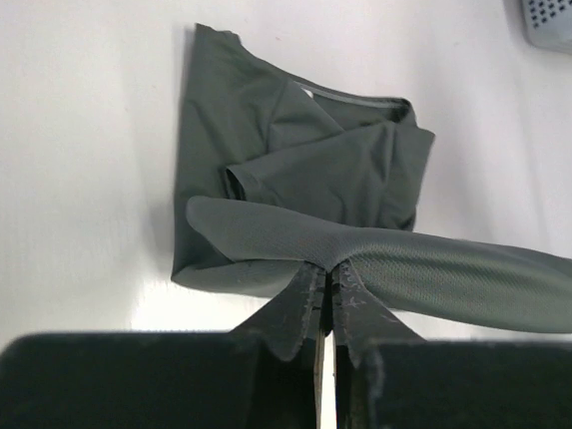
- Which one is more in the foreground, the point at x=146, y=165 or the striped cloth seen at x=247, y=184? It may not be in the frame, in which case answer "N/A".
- N/A
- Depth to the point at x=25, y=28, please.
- 11.3 inches
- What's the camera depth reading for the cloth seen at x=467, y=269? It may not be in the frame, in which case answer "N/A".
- 6.7 inches
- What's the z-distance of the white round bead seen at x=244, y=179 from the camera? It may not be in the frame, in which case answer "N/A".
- N/A
